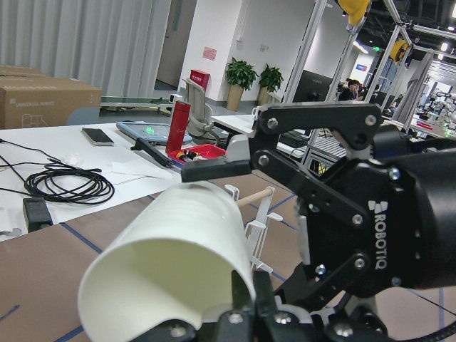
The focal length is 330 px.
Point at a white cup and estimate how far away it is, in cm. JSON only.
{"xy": [165, 270], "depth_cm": 17.4}
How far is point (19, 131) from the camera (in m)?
1.18
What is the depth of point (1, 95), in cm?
238.6
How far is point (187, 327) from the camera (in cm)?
10.7
